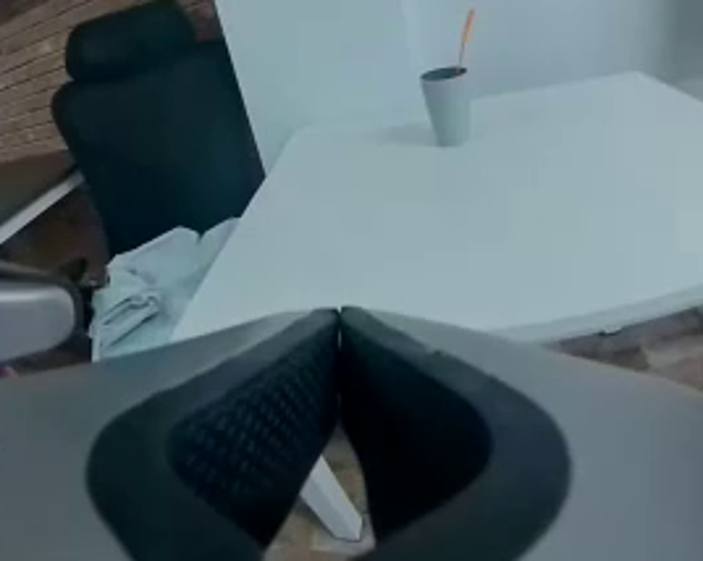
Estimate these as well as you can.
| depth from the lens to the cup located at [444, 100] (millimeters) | 550 |
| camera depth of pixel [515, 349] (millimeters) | 87 |
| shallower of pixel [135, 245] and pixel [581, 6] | pixel [581, 6] |
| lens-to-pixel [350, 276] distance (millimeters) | 440 |
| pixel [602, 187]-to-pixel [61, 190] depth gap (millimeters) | 588 |
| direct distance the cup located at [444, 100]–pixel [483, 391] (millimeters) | 569 |
